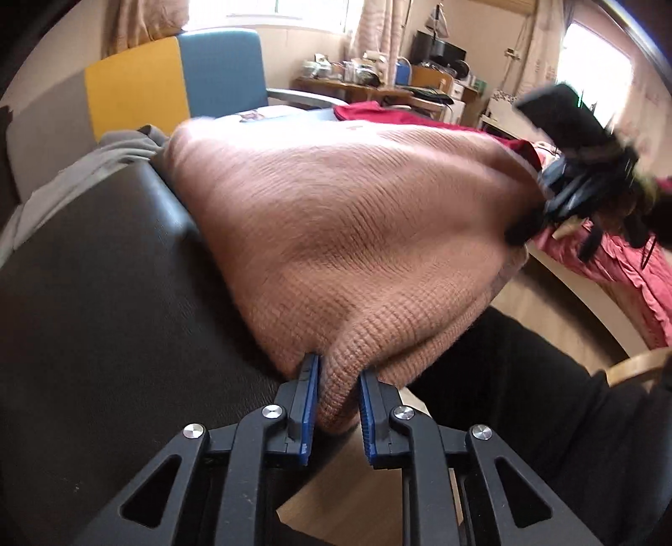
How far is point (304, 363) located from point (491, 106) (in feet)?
10.569

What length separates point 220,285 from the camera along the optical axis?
19.0 centimetres

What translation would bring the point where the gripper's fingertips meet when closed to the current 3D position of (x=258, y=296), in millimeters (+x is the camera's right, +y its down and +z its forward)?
(-40, -33, 3)

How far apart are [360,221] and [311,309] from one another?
49 mm

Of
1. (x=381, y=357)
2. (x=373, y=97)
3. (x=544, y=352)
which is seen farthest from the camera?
(x=373, y=97)

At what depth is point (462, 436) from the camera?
66mm

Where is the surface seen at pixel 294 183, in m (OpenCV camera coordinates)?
(-0.021, -0.058, 0.125)

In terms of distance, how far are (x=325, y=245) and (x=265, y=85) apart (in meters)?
1.218

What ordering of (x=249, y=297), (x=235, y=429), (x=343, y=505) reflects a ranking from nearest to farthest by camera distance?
(x=235, y=429), (x=249, y=297), (x=343, y=505)

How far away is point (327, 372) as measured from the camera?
0.109 m

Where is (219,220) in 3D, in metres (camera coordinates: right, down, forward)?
(-0.070, -0.045, 0.142)

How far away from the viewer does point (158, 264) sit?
200 mm

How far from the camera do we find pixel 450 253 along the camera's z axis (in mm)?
139

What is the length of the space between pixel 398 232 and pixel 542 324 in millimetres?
1209

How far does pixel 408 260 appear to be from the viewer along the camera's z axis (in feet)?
0.425

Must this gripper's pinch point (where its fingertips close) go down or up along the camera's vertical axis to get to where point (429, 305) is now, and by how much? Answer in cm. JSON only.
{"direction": "up", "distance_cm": 2.9}

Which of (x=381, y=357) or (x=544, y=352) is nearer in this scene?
(x=381, y=357)

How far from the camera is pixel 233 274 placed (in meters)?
0.145

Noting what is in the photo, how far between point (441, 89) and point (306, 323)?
2.479 metres

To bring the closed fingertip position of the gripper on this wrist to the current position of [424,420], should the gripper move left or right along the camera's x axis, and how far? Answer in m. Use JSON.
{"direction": "right", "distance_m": 0.028}

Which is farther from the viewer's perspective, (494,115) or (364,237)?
(494,115)

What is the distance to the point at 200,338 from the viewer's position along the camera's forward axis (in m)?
0.163

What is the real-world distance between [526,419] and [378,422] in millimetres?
224

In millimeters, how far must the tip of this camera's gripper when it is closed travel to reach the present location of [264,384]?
50

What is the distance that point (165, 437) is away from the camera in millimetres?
118

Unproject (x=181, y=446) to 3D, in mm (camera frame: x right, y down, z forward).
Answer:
(-45, 45, 57)

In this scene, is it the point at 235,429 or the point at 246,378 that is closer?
the point at 235,429
